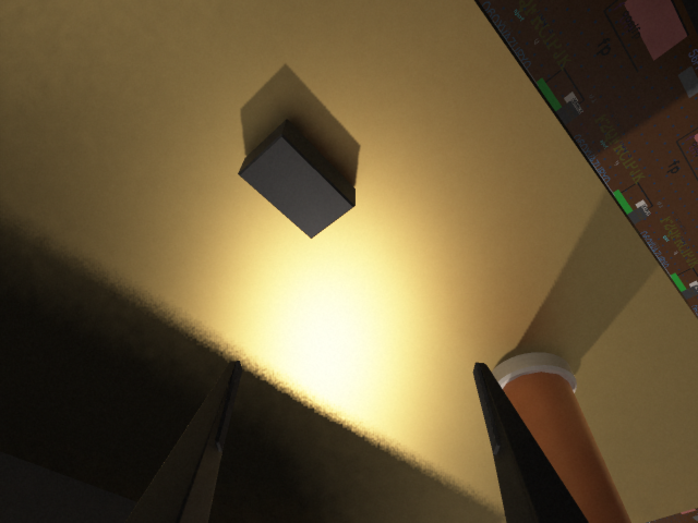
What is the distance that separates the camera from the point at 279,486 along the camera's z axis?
662 mm

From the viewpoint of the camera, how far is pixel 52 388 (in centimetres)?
52.1

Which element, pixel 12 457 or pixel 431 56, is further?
pixel 12 457

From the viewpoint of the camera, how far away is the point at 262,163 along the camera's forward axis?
310 millimetres

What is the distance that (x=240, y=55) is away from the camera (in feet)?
0.964

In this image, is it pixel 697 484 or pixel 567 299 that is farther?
pixel 697 484

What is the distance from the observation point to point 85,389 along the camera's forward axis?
1.710 ft

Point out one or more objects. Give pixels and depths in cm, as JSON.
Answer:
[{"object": "block", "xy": [298, 180], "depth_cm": 31.7}]

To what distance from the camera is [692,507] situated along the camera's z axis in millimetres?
687

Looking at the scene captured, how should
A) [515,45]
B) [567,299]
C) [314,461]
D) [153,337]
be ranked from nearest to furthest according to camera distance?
[567,299], [153,337], [314,461], [515,45]

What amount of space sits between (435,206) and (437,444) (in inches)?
14.28

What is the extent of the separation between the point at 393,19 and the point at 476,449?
1.729 feet

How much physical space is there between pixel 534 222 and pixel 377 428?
332 mm

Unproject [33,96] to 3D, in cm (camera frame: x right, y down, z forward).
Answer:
(-22.1, -11.5, 31.2)

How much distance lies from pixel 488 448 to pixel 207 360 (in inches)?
14.92

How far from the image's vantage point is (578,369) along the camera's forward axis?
0.488m

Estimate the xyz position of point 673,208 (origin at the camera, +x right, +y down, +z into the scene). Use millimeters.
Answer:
(865, -141, 1191)

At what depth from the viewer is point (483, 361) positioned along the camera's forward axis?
48.1 cm
